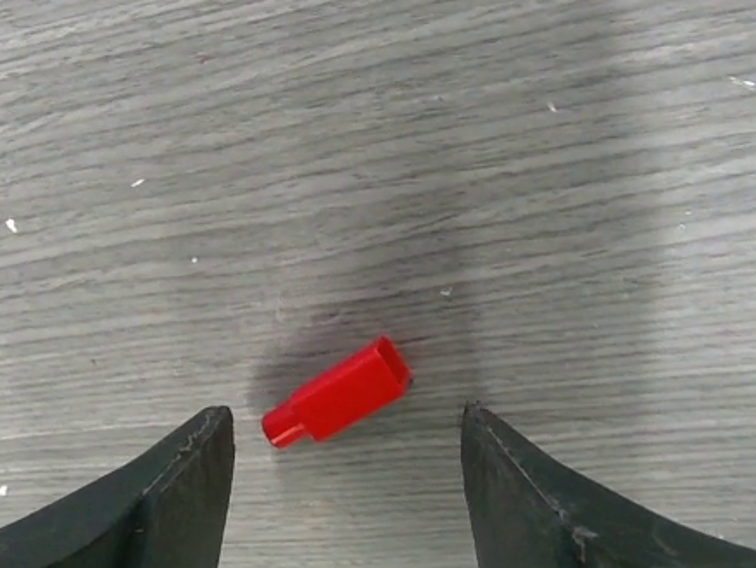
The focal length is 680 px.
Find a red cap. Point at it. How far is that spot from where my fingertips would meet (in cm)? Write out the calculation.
Where the fingertips would meet: pixel (341, 420), depth ≈ 14.9 cm
Red cap: pixel (339, 396), depth ≈ 14.3 cm
Forward = object depth - fingertip depth = 14.3 - 14.9 = -0.6 cm
Right of the fingertips ≈ 0.0 cm
Down from the fingertips ≈ -0.6 cm
Distance = √(forward² + right² + down²) = √((-0.6)² + 0.0² + (-0.6)²) = 0.8 cm
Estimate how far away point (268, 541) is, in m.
0.169
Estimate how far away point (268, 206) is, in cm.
15.1
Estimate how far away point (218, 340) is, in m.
0.160
